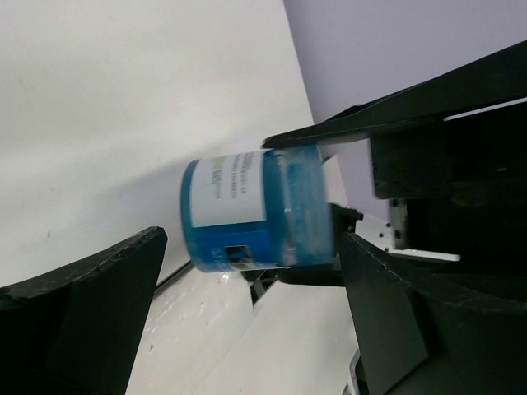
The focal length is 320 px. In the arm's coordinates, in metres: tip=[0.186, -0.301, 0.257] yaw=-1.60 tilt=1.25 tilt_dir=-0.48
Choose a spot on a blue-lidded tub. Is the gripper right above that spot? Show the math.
Blue-lidded tub: pixel (255, 211)
Where the gripper would land: (250, 236)
Error right in the image ≈ -0.002 m
Error up in the image ≈ 0.011 m
Image right, in the arm's axes = (cos(yaw), sin(yaw)) = (cos(-1.60), sin(-1.60)) = (-0.029, -1.000)
Image up, in the arm's axes = (-sin(yaw), cos(yaw)) = (1.000, -0.029)
Move = error right * image right + error up * image up = -0.002 * (-0.029, -1.000) + 0.011 * (1.000, -0.029) = (0.011, 0.002) m
Goal = tip + move = (0.186, -0.301) + (0.011, 0.002) = (0.197, -0.299) m
Distance to move = sqrt(0.011^2 + 0.002^2) = 0.011 m
Lined up (within 0.02 m)? 0.011 < 0.02, so yes
